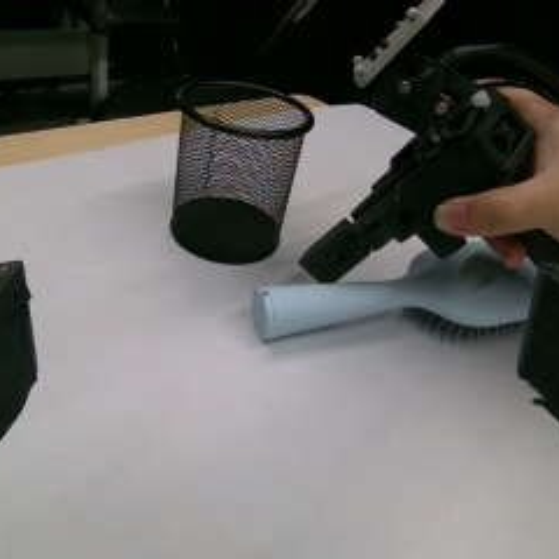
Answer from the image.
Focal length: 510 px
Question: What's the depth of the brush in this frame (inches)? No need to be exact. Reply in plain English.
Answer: It's 12 in away.

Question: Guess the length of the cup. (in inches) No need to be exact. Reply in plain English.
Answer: around 5 in

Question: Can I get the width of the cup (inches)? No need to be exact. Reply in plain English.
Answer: Somewhere near 3 in.

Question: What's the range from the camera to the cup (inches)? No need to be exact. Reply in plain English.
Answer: Depth: 12 in.

